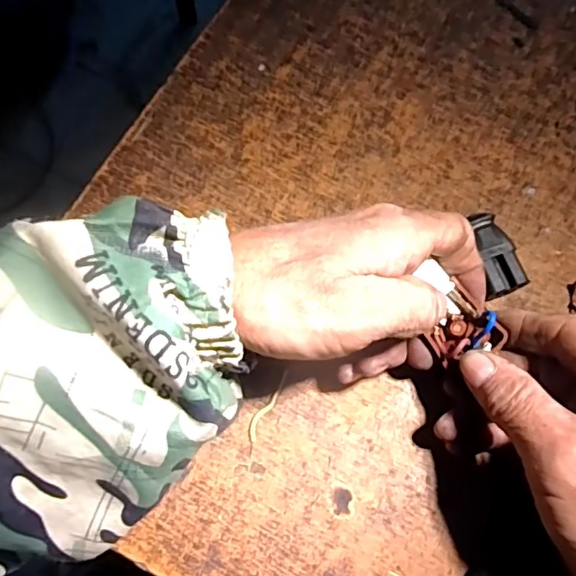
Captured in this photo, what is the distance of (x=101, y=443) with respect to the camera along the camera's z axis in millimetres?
213

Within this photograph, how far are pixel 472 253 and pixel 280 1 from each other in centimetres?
21.7

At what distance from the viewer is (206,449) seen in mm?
273

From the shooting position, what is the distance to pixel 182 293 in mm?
205

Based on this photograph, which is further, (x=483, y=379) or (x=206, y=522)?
(x=206, y=522)

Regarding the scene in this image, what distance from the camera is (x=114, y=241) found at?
0.211 metres

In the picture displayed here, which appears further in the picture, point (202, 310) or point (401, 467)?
point (401, 467)

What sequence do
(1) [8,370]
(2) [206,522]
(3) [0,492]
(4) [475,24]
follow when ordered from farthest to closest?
(4) [475,24], (2) [206,522], (3) [0,492], (1) [8,370]

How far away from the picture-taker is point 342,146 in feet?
1.085

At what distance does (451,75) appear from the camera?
0.346 m

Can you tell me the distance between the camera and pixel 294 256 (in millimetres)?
217

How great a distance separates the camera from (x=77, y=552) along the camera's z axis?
245mm

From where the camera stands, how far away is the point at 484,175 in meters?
0.323

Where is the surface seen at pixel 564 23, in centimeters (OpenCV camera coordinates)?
(17.7, -16.6, 35.9)

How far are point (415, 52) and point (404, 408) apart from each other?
0.725ft

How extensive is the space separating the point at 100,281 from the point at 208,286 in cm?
3.8

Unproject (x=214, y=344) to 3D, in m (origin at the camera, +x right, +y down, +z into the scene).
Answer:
(-0.029, 0.023, 0.215)

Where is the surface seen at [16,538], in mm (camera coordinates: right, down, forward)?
(-120, 112, 238)

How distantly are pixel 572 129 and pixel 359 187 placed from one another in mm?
135

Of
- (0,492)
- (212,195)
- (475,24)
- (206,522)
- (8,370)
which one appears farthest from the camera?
(475,24)

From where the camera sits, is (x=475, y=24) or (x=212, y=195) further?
(x=475, y=24)

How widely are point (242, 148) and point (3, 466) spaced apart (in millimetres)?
209

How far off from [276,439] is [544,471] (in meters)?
0.129
